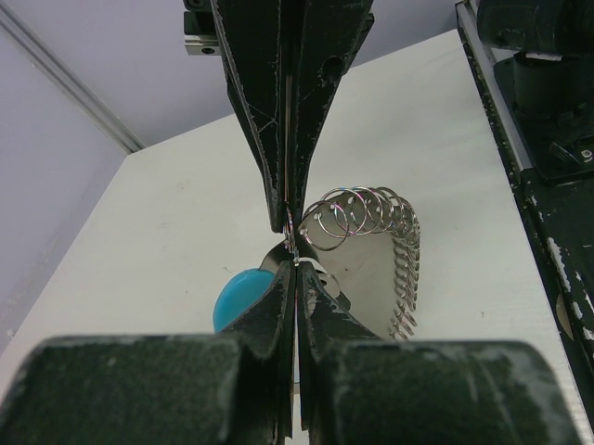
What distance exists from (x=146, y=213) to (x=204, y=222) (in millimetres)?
155

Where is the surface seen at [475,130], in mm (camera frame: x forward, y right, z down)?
(388, 186, -99)

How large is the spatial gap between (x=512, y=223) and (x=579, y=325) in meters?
0.09

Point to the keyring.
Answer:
[362,213]

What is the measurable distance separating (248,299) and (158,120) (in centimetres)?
74.9

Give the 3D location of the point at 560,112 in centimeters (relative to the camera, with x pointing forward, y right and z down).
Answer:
(32.5, 23.4, -9.9)

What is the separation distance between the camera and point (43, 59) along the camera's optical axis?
689 mm

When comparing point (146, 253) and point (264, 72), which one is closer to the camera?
point (264, 72)

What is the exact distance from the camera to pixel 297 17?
10.8 cm

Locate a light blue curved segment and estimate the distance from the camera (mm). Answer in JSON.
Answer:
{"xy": [237, 297], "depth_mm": 168}

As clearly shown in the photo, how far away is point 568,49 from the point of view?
0.876 ft

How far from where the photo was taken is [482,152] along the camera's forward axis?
364 millimetres

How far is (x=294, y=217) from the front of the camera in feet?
0.53

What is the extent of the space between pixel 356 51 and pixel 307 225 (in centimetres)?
7.2

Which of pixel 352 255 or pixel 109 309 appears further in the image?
pixel 109 309

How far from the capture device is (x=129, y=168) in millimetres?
759

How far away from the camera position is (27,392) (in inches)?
1.21

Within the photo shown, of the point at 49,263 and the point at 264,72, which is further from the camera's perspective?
the point at 49,263

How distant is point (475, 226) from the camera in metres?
0.32
